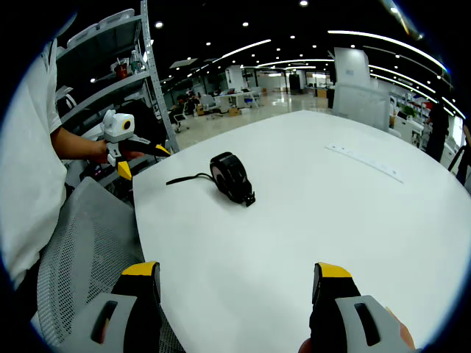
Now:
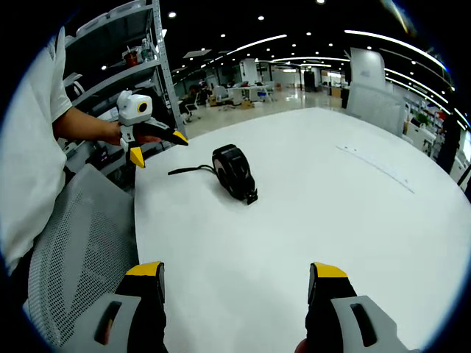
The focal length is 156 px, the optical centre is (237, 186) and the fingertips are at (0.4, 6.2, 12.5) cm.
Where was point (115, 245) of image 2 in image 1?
[120, 256]
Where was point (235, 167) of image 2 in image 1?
[233, 173]
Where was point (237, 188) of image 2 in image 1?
[236, 193]
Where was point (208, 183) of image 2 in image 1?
[206, 190]
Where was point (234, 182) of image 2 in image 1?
[232, 187]
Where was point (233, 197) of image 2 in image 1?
[232, 201]
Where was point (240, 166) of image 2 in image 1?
[237, 172]
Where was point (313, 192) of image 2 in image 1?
[306, 191]
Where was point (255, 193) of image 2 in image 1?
[253, 196]
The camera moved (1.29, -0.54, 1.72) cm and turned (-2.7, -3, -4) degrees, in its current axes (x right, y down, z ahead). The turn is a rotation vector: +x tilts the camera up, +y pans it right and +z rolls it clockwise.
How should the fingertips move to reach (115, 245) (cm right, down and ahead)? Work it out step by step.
Match in image 1: (120, 256)
Lens distortion: too large to triangulate
Depth ~ 20.8 cm
Right of the camera ~ -22.8 cm
Down from the camera ~ 11.1 cm
Offset = (right, down, depth) - fingertips = (-22.8, 11.1, 20.8) - (0.4, 6.2, 12.5) = (-23.2, 4.9, 8.3) cm
Would the fingertips close on that exact spot? no
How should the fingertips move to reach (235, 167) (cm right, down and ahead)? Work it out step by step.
Match in image 1: (233, 173)
Lens distortion: small
Without the rotation = (233, 173) rotated by (2.7, 3, 4) degrees = (242, 166)
Shift in x = 242 - 235 = 7 px, too small to triangulate
Depth ~ 26.9 cm
Right of the camera ~ -0.5 cm
Down from the camera ~ -3.3 cm
Offset = (right, down, depth) - fingertips = (-0.5, -3.3, 26.9) - (0.4, 6.2, 12.5) = (-0.9, -9.5, 14.4) cm
Would the fingertips close on that exact spot? no
